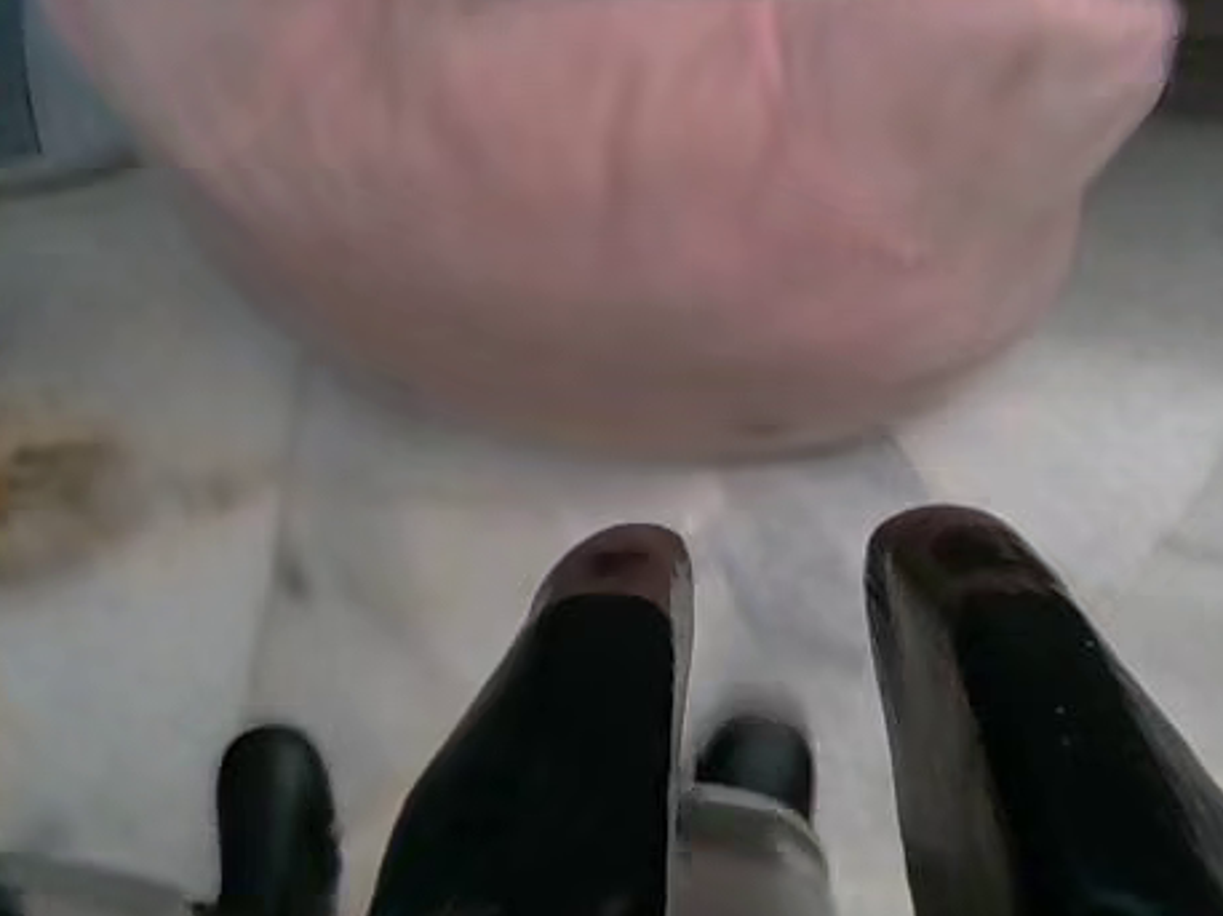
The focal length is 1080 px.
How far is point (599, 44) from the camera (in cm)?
36.8
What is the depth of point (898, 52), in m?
0.347
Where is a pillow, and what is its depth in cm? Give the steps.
Position in the image: (706, 212)
Edges: (117, 103), (1071, 237)
Size in pixels = √((1071 − 117)² + (237 − 103)²) = 963 px
Physical size ≈ 36.0 cm
Depth = focal length × physical size / size in pixels = 1080 × 36.0 / 963 = 40.4 cm
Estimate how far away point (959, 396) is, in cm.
64.6
